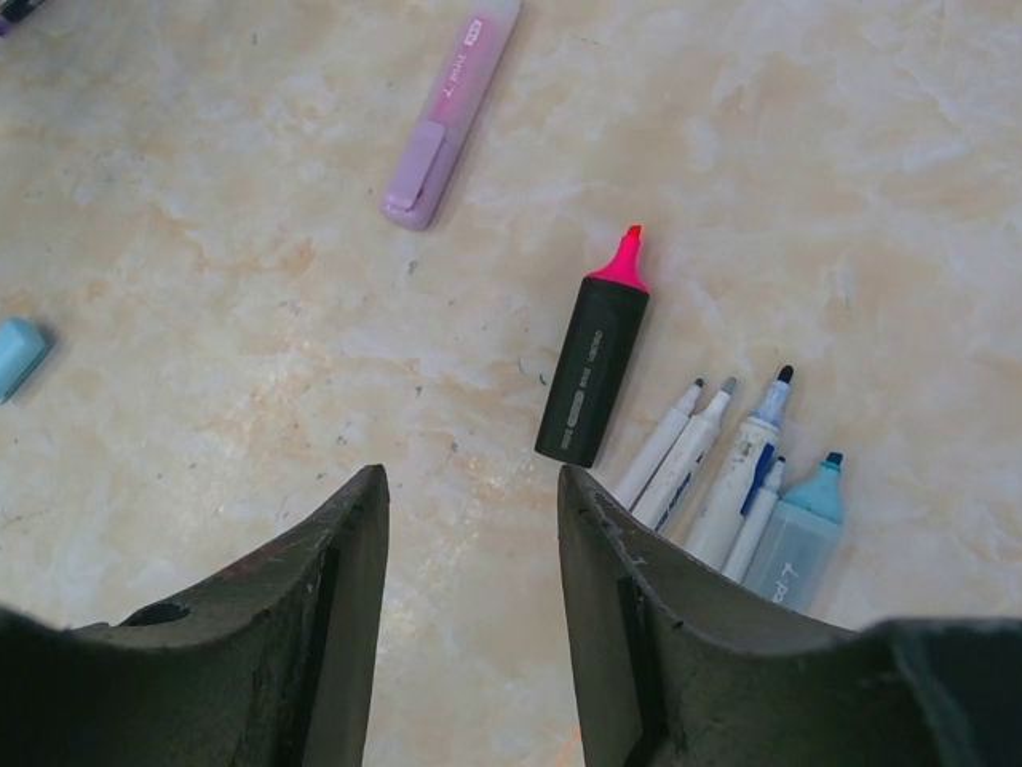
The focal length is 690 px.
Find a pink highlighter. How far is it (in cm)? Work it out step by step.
Location: (414, 192)
Edges: (426, 99), (473, 119)
Span in pixels = sqrt((473 - 426)^2 + (119 - 99)^2) = 51 px
Actual span ≈ 2.3 cm
Depth = focal length * actual span / span in pixels = 690 * 2.3 / 51 = 31.1 cm
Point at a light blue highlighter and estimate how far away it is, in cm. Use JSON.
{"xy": [15, 350], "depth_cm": 33.3}
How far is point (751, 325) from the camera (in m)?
0.273
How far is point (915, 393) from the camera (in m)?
0.256
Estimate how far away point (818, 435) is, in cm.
26.1
